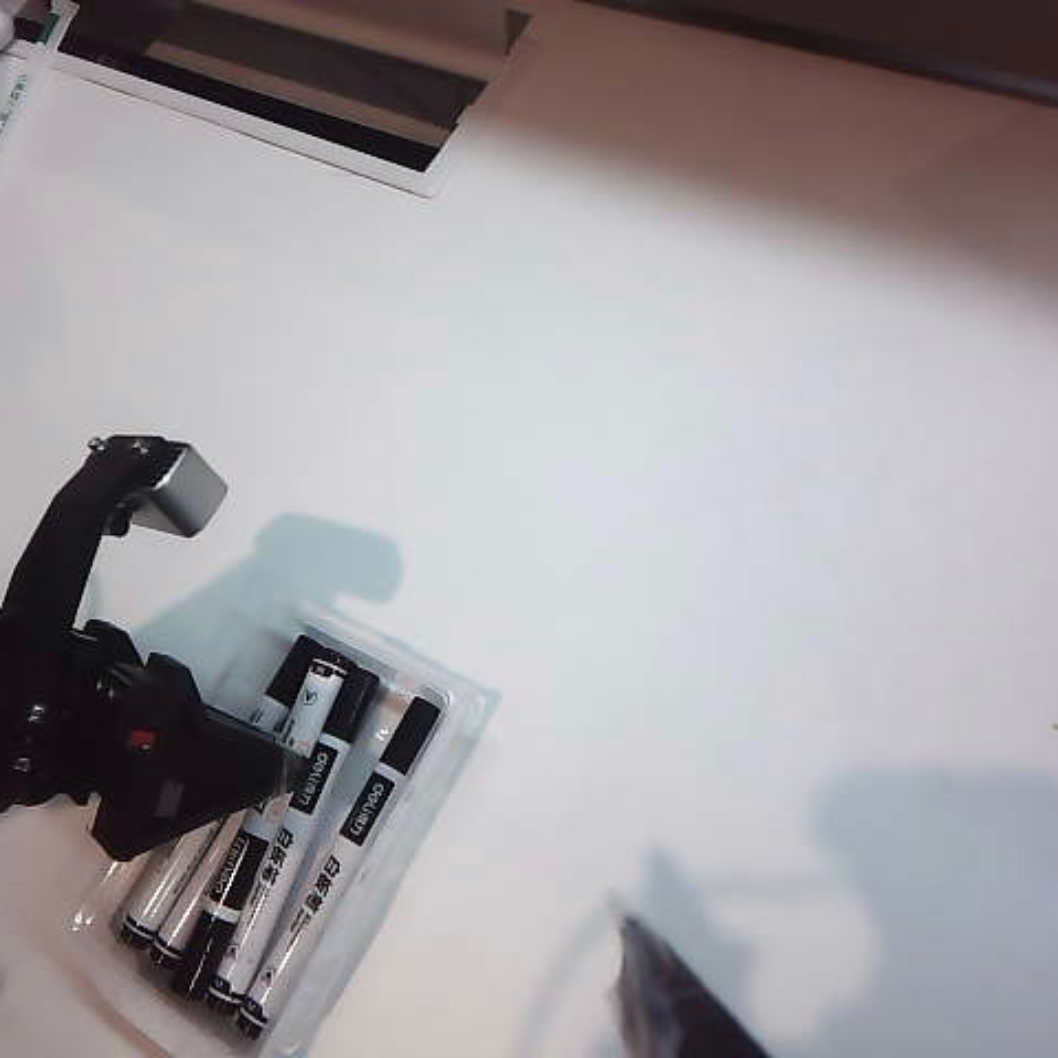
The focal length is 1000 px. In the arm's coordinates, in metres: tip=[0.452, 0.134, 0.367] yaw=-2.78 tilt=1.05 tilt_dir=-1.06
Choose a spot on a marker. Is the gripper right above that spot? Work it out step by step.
Marker: at (338, 865)
Where the gripper would land: (580, 1020)
Offset right in the image: about -0.090 m
Offset up in the image: about 0.053 m
Image right, in the arm's axes = (cos(yaw), sin(yaw)) = (cos(-2.78), sin(-2.78)) = (-0.935, -0.354)
Image up, in the arm's axes = (-sin(yaw), cos(yaw)) = (0.354, -0.935)
Move = offset right * image right + offset up * image up = -0.090 * (-0.935, -0.354) + 0.053 * (0.354, -0.935) = (0.103, -0.018) m
Goal = tip + move = (0.452, 0.134) + (0.103, -0.018) = (0.555, 0.116) m
Distance to move = sqrt(0.103^2 + (-0.018)^2) = 0.105 m
Lined up (within 0.02 m)? 0.105 >= 0.02, so no
